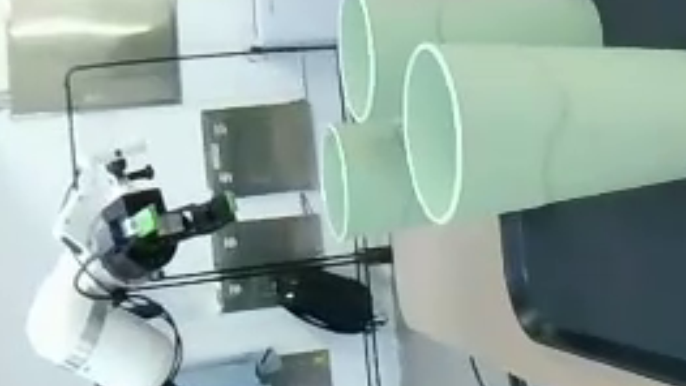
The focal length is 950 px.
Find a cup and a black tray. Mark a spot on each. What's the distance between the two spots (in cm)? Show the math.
Cup: pixel (509, 126), depth: about 41.6 cm
Black tray: pixel (637, 277), depth: about 59.0 cm
Gap across the image: about 12.8 cm
Depth gap = 59.0 - 41.6 = 17.4 cm
Total distance = sqrt(gap across the image^2 + depth gap^2) = sqrt(12.8^2 + 17.4^2) = 21.6 cm
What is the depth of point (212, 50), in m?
4.32
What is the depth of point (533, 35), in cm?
57.6
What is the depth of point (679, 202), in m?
0.53
